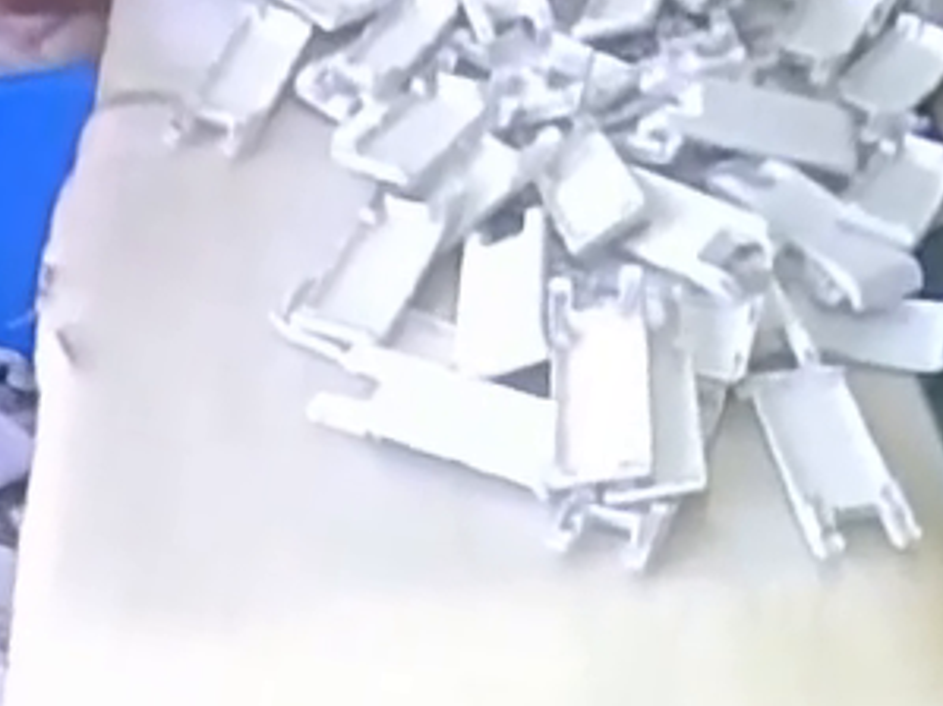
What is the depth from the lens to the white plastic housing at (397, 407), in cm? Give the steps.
Edges: (276, 328), (554, 419)
True span parallel to the image plane ≈ 11.7 cm
Apparent span = √((554 − 276)² + (419 − 328)²) = 293 px
Focal length ≈ 1750 px
Depth = focal length × true span ÷ apparent span = 1750 × 11.7 ÷ 293 = 69.9 cm
